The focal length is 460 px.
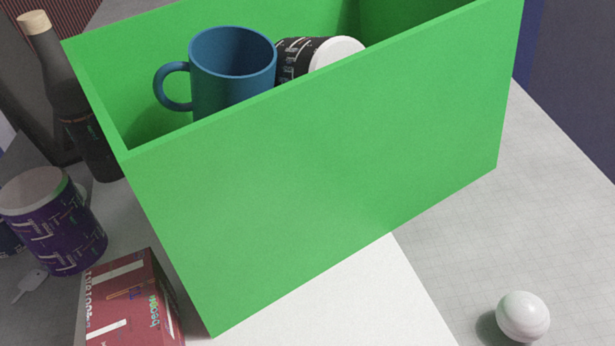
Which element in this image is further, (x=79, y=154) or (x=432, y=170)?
(x=79, y=154)

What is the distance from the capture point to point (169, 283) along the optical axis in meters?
0.464

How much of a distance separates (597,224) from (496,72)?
0.190m

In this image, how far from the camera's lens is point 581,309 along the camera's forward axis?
407mm

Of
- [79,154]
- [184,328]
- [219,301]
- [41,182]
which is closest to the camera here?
[219,301]

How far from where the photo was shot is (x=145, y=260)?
42.3cm

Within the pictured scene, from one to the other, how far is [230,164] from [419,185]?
23.0 centimetres

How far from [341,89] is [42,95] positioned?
2.084ft

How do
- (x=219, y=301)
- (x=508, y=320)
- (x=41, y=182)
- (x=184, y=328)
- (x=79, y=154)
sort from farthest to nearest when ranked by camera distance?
(x=79, y=154)
(x=41, y=182)
(x=184, y=328)
(x=219, y=301)
(x=508, y=320)

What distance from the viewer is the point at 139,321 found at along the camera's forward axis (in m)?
0.373

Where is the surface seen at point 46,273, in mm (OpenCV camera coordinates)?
(-301, 116, 527)

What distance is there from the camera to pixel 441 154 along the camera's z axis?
1.577 feet

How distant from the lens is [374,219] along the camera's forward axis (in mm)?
476

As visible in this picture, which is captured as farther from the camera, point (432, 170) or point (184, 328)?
point (432, 170)

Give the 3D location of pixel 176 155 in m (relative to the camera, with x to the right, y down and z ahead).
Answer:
(-0.090, -0.012, 0.313)

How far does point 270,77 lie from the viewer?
446mm

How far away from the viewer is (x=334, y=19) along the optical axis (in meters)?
0.628

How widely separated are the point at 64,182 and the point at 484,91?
1.453ft

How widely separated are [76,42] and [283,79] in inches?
8.64

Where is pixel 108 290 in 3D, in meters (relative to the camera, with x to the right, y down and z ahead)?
(-0.175, 0.103, 0.402)

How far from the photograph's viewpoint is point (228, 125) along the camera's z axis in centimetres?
32.3

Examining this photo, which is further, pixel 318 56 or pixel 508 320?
pixel 318 56

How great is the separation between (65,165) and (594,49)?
122.0cm
